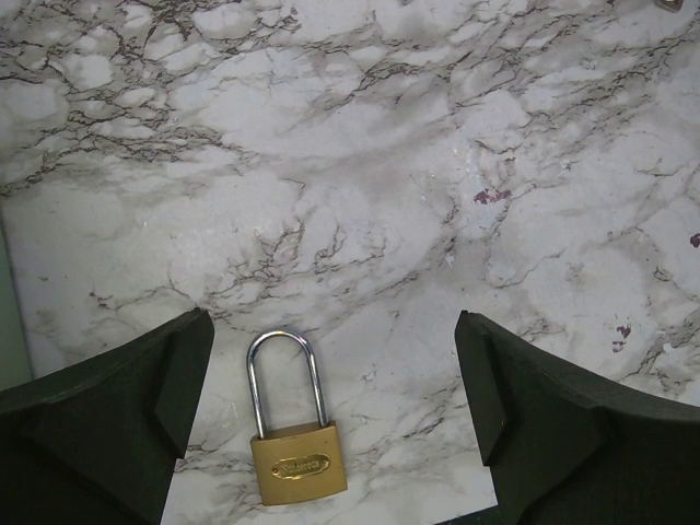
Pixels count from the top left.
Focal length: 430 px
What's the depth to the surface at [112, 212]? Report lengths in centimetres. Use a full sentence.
The distance from the camera to the surface at [112, 212] is 28.1 centimetres.

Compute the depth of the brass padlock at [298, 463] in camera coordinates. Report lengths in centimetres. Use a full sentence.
Looking through the camera, the brass padlock at [298, 463] is about 27.6 centimetres away.

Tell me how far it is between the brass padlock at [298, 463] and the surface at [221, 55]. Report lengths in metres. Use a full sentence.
The actual distance between the brass padlock at [298, 463] and the surface at [221, 55] is close to 0.270 metres.

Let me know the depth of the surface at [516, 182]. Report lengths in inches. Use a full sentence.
Relative to the camera, the surface at [516, 182] sits at a depth of 11.3 inches.

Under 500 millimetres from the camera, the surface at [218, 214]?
yes

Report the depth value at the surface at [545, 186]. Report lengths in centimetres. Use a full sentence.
From the viewpoint of this photo, the surface at [545, 186] is 28.8 centimetres away.

